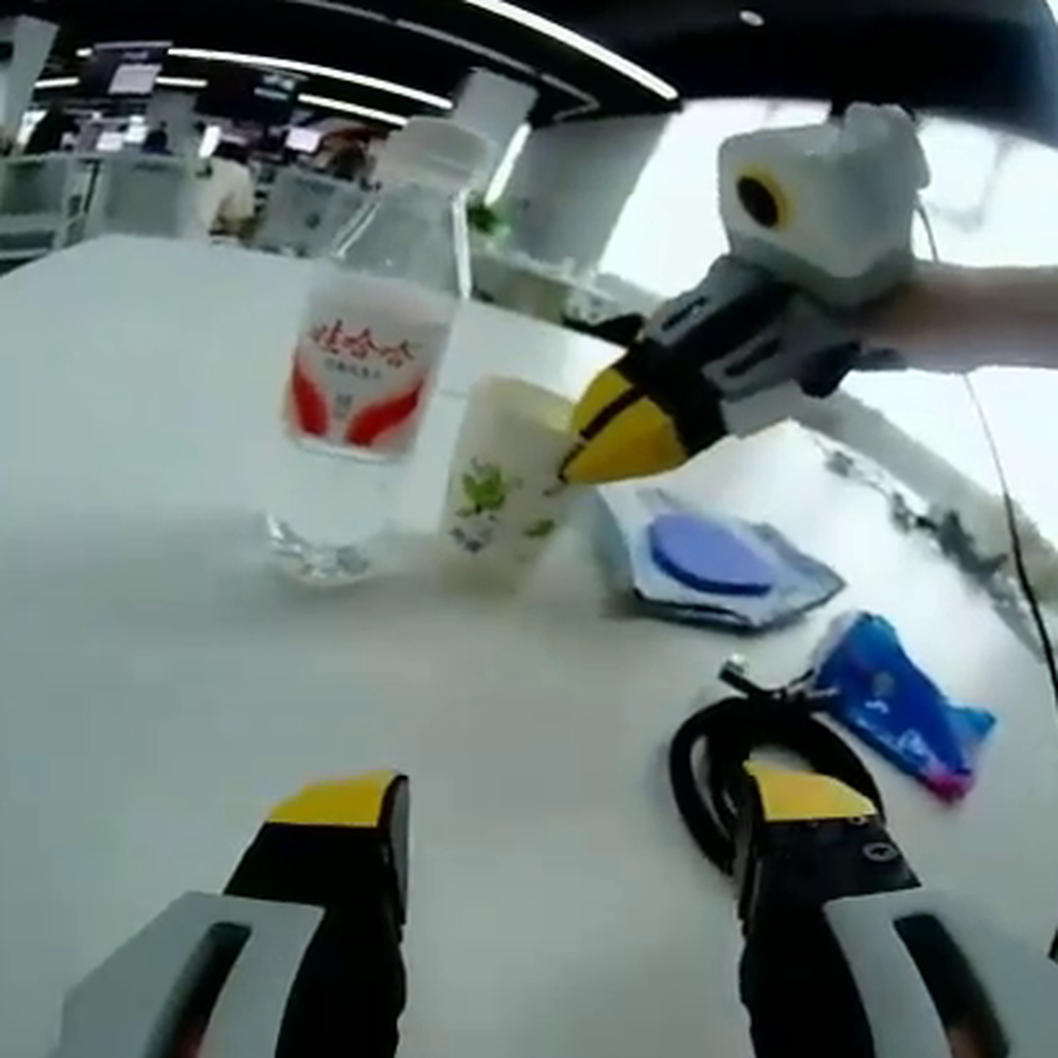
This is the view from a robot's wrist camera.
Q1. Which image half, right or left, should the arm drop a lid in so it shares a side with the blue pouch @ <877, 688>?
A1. Right

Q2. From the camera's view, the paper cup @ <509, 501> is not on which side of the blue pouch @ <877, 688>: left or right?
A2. Right

